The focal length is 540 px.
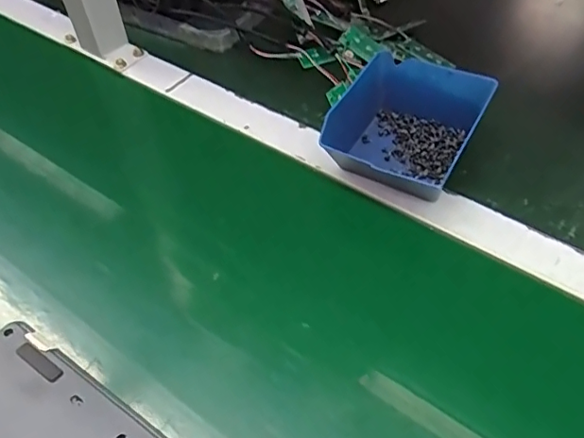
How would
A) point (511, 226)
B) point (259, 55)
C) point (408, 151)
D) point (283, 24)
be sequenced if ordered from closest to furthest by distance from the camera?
point (511, 226), point (408, 151), point (259, 55), point (283, 24)

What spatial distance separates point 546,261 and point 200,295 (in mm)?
346

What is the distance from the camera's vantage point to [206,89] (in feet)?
1.79

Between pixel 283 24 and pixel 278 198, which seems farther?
pixel 283 24

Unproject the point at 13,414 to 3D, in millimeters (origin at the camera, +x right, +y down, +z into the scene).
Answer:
(-156, 110, 303)

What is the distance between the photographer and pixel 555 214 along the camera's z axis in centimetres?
41.6

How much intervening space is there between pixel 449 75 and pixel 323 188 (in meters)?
0.14

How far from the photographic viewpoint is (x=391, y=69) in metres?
0.48

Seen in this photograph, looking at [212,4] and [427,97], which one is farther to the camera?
[212,4]

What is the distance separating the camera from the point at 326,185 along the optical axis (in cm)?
46.8

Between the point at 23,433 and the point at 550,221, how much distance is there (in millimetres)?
381

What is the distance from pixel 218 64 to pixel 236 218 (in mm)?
177

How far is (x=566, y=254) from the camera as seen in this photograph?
1.281ft

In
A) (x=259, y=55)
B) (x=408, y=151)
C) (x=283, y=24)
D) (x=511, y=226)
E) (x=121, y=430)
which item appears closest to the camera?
(x=121, y=430)

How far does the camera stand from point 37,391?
313 mm

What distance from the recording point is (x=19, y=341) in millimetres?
334

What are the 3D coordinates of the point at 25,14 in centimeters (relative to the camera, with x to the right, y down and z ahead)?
(-35.2, -27.0, 71.2)

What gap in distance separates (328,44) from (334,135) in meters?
0.18

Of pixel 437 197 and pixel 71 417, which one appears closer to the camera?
pixel 71 417

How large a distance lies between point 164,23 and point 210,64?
0.08 metres

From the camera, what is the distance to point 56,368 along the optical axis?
0.32 m

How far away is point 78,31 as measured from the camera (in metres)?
0.59

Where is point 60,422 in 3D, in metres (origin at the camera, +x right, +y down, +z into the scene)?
(-0.128, 0.113, 0.298)
